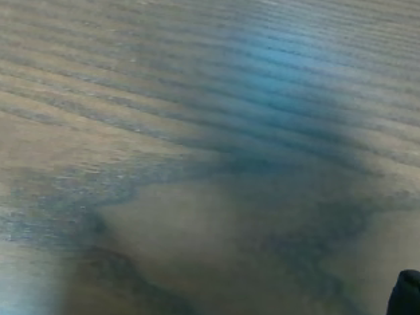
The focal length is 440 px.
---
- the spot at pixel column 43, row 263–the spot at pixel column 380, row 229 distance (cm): 13
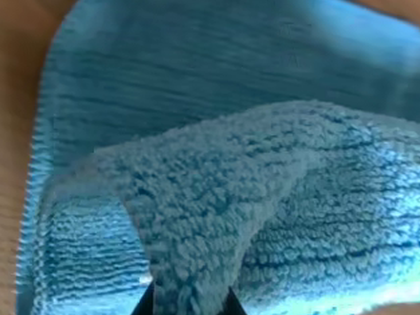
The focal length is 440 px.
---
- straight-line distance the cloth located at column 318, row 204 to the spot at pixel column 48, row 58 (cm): 9
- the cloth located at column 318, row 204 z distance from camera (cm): 13
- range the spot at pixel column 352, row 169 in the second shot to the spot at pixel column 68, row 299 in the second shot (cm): 10
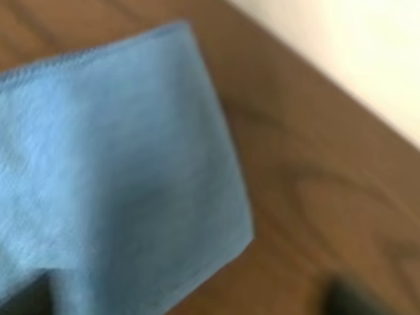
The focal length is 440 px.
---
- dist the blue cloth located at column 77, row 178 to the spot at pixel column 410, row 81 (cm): 29
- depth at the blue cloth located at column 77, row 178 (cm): 19
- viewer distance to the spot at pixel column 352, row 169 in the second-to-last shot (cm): 14
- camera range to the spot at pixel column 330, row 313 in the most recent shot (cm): 8
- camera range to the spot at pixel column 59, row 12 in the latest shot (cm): 29
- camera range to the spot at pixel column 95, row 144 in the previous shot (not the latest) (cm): 14
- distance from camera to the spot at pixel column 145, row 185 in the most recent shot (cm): 20
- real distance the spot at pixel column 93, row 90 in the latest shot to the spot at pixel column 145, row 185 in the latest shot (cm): 5
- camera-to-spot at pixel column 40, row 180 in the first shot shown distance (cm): 16
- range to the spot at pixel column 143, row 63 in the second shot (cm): 14
